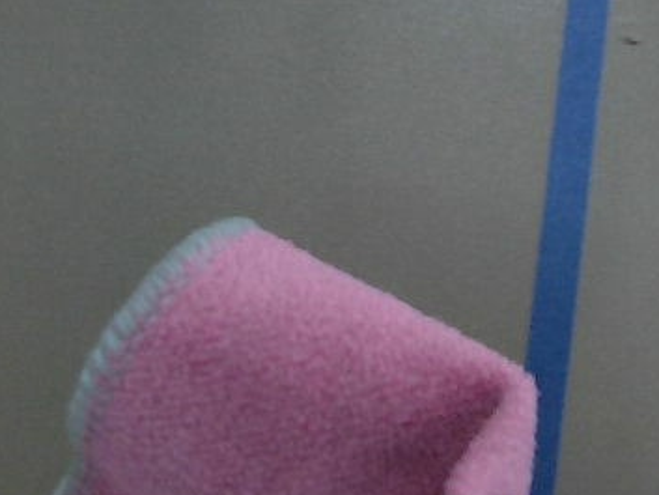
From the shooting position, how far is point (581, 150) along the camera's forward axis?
0.20 m

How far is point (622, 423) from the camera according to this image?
0.627ft

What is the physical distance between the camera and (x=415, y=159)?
196 mm

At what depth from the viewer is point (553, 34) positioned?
0.20 metres

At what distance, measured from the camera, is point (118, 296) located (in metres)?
0.19

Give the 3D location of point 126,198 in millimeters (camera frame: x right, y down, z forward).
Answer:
(-44, -11, 195)

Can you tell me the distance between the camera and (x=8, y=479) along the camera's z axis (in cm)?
19.0

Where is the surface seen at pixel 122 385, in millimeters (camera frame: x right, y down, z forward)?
(-44, 29, 191)

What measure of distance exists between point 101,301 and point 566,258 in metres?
0.10

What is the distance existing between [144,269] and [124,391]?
0.086 ft

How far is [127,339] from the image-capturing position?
191 millimetres

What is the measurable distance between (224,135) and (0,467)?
8.4cm

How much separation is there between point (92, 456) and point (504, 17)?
0.14 m

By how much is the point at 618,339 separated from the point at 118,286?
0.11 m

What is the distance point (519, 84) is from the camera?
19.8 cm

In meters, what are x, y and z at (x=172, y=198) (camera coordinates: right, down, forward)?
(-0.034, -0.011, 0.195)

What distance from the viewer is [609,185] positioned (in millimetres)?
196
